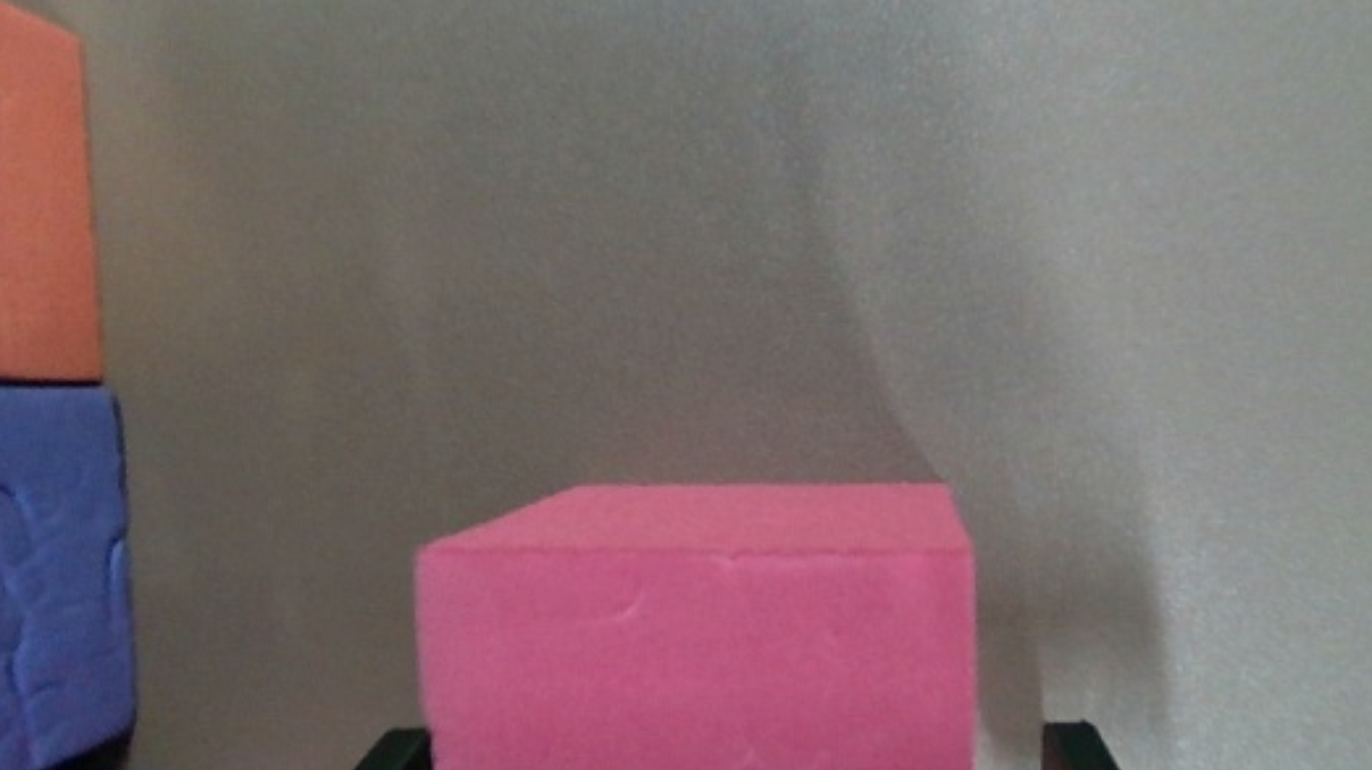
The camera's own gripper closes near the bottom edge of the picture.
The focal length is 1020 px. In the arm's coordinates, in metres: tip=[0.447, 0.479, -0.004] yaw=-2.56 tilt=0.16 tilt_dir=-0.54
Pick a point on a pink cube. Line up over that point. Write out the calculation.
Pink cube: pixel (697, 695)
Going straight down, the gripper lands at: (746, 742)
Offset right in the image ~ 0.002 m
Offset up in the image ~ 0.024 m
Image right, in the arm's axes = (cos(yaw), sin(yaw)) = (cos(-2.56), sin(-2.56)) = (-0.836, -0.549)
Image up, in the arm's axes = (-sin(yaw), cos(yaw)) = (0.549, -0.836)
Move = offset right * image right + offset up * image up = 0.002 * (-0.836, -0.549) + 0.024 * (0.549, -0.836) = (0.012, -0.021) m
Target = tip + move = (0.447, 0.479) + (0.012, -0.021) = (0.459, 0.458) m
Length of the move = sqrt(0.012**2 + (-0.021)**2) = 0.024 m
Lined up already (within 0.02 m)? 0.024 >= 0.02, so no
